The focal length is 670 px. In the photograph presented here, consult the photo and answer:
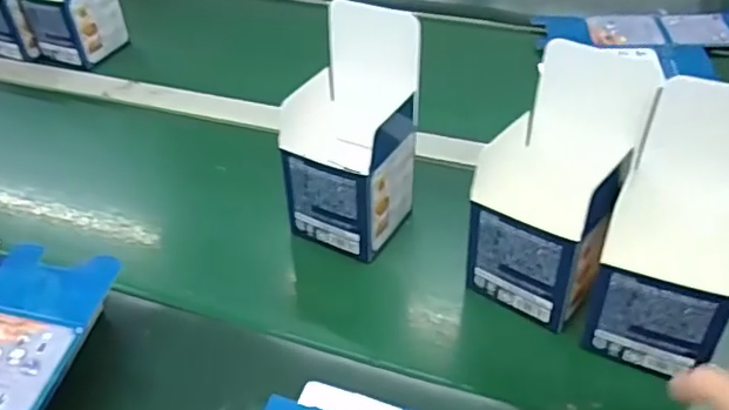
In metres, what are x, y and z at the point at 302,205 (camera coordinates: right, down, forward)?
(-0.051, 0.000, 0.549)

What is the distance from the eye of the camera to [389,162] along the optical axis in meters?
0.52

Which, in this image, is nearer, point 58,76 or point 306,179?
point 306,179

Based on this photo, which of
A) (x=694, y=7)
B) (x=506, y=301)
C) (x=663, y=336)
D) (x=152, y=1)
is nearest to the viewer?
(x=663, y=336)

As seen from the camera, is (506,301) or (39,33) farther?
(39,33)

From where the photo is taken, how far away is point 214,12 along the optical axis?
40.71 inches

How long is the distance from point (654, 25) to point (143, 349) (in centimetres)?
66.3

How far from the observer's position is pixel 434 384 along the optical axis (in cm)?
46.0

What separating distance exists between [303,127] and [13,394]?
0.897 feet

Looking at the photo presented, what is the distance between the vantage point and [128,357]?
0.49 metres

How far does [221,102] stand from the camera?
763 millimetres

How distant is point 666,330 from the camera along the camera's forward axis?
435 mm

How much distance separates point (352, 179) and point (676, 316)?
0.790 ft

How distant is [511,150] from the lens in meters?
0.48

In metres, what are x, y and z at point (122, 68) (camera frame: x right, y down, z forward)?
(-0.308, -0.173, 0.839)

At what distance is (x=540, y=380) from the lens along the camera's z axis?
0.47m

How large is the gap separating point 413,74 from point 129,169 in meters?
0.44

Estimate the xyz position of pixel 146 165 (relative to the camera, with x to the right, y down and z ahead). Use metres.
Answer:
(-0.268, -0.049, 0.813)

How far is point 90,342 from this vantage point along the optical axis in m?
0.50

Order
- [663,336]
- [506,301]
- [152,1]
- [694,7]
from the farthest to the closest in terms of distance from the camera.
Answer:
[152,1] > [694,7] > [506,301] > [663,336]

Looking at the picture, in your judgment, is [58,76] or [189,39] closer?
[58,76]

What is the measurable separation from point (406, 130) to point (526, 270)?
144 millimetres

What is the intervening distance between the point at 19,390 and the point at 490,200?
0.33 meters
